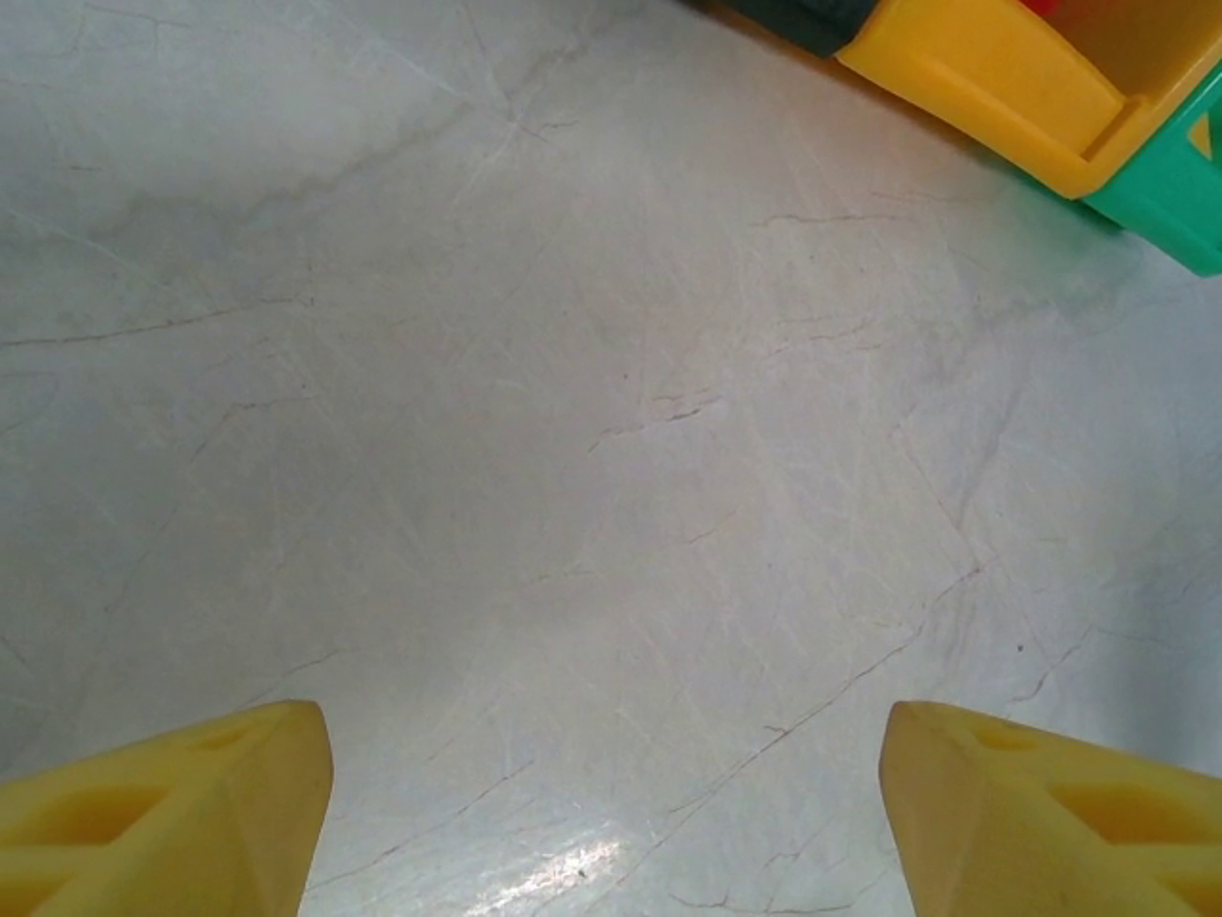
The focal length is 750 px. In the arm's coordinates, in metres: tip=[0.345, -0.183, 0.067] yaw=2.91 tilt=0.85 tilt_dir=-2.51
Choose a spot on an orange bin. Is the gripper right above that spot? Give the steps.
Orange bin: pixel (1072, 86)
Spot straight below the gripper: (443, 697)
Error right in the image ≈ 0.152 m
Error up in the image ≈ 0.150 m
Image right, in the arm's axes = (cos(yaw), sin(yaw)) = (cos(2.91), sin(2.91)) = (-0.973, 0.230)
Image up, in the arm's axes = (-sin(yaw), cos(yaw)) = (-0.230, -0.973)
Move = error right × image right + error up × image up = 0.152 × (-0.973, 0.230) + 0.150 × (-0.230, -0.973) = (-0.182, -0.111) m
Goal = tip + move = (0.345, -0.183) + (-0.182, -0.111) = (0.163, -0.294) m
Distance to move = √((-0.182)² + (-0.111)²) = 0.213 m
Lined up (within 0.02 m)? 0.213 ≥ 0.02, so no
